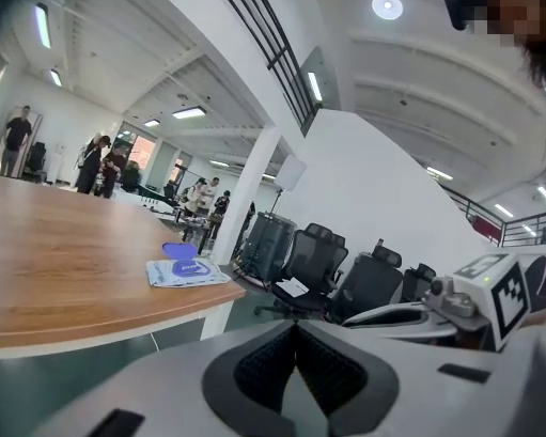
Query: Which is the closer of the two, the surface at [328, 220] or the surface at [271, 275]?
Result: Closer: the surface at [271, 275]
Query: Which is the closer of the two, the surface at [370, 250] or the surface at [295, 131]?
Result: Closer: the surface at [370, 250]
Query: Which is the closer of the two, the surface at [193, 315] or the surface at [431, 229]?
Result: Closer: the surface at [193, 315]
